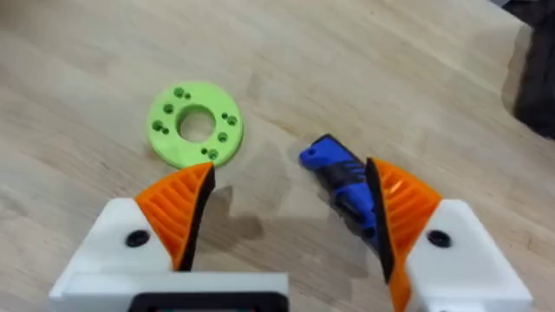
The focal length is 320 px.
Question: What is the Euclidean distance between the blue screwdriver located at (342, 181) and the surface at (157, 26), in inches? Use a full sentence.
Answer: distance from the blue screwdriver located at (342, 181) to the surface at (157, 26) is roughly 9.9 inches

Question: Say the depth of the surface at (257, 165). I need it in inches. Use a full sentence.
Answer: Along the camera's viewing axis, the surface at (257, 165) is 12.9 inches out.

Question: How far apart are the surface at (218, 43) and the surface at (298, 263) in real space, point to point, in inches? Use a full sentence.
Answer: The surface at (218, 43) and the surface at (298, 263) are 9.7 inches apart.

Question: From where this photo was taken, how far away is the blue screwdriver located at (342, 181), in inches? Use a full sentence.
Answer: From the viewpoint of this photo, the blue screwdriver located at (342, 181) is 11.8 inches away.

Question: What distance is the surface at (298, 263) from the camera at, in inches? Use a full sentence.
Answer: The distance from the camera to the surface at (298, 263) is 12.4 inches.

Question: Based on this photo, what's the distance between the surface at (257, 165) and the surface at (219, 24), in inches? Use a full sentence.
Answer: The Euclidean distance from the surface at (257, 165) to the surface at (219, 24) measures 6.5 inches.

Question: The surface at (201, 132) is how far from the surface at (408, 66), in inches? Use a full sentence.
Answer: Measured in 3D, the distance from the surface at (408, 66) to the surface at (201, 132) is 10.3 inches.

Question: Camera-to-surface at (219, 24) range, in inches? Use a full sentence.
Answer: The z-distance from the camera to the surface at (219, 24) is 13.9 inches.

